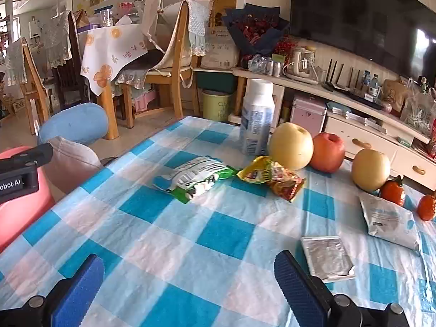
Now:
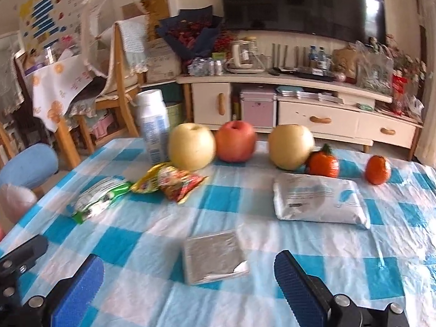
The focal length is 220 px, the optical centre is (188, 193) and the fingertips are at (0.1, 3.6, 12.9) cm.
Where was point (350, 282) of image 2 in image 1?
[411, 296]
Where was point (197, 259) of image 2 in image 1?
[317, 260]
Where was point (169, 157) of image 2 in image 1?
[267, 152]
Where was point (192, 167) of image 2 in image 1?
[293, 167]
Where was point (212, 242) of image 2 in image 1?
[326, 245]
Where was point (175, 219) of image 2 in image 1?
[284, 217]
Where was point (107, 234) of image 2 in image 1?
[214, 220]
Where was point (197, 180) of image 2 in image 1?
[300, 181]
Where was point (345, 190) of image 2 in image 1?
[409, 219]
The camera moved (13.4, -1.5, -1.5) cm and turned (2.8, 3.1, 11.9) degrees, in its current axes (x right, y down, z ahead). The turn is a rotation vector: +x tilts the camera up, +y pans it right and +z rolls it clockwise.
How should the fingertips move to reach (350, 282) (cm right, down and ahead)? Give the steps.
In image 1: (411, 296)
Lens distortion: too large to triangulate
Estimated depth ~ 17.3 cm
Right of the camera ~ 17.2 cm
Down from the camera ~ 9.5 cm
From the fingertips = (right, down, depth) - fingertips = (17.2, 9.5, 17.3) - (0.1, 3.6, 12.9) = (17.1, 5.9, 4.4) cm
Would the fingertips close on that exact spot? no
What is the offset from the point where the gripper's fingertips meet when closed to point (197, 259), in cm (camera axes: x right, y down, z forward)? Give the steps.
In image 1: (317, 260)
Lens distortion: too large to triangulate
Estimated depth ~ 22.3 cm
Right of the camera ~ 0.9 cm
Down from the camera ~ 6.9 cm
From the fingertips = (right, down, depth) - fingertips = (0.9, 6.9, 22.3) - (0.1, 3.6, 12.9) = (0.8, 3.3, 9.4) cm
Would the fingertips close on that exact spot? no
